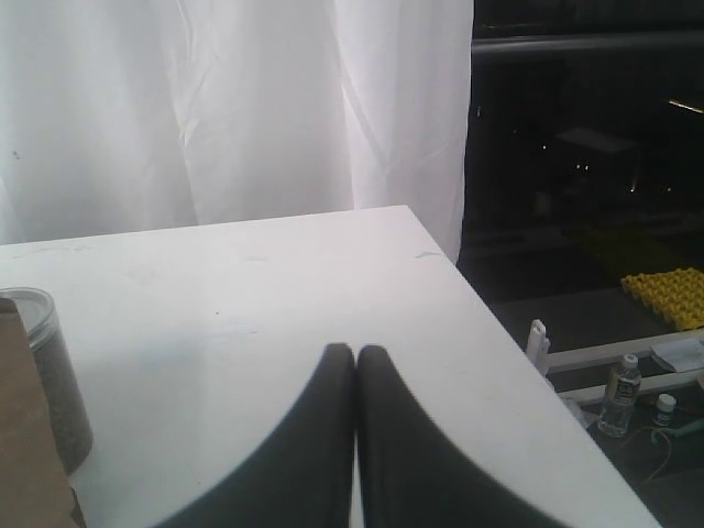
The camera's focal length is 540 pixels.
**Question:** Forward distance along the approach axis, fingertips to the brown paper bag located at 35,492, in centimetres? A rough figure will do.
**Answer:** 11 cm.

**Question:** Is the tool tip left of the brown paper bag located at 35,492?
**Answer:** No.

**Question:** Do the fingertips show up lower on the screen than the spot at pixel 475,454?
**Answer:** No.

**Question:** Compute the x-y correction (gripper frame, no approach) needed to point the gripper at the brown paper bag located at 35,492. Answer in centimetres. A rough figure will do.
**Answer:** Left by 16 cm; down by 14 cm.

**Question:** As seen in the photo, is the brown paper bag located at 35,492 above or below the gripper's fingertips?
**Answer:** Below.

